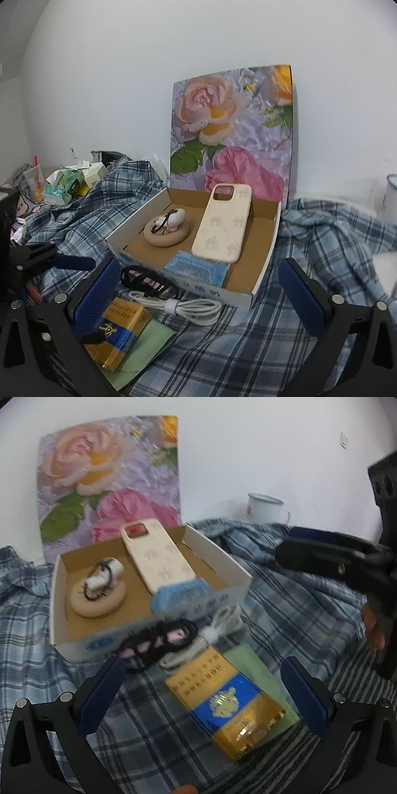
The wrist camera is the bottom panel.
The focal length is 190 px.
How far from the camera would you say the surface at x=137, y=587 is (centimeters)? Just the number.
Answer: 25.6
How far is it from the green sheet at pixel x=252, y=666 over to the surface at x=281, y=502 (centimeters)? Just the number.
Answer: 49.6
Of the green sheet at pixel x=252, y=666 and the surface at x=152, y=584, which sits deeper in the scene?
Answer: surface at x=152, y=584
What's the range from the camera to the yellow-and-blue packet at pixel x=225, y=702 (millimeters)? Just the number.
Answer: 121
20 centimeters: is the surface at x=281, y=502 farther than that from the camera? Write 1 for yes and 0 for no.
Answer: 1
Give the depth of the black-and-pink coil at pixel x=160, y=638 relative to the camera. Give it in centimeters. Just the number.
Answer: 18.6
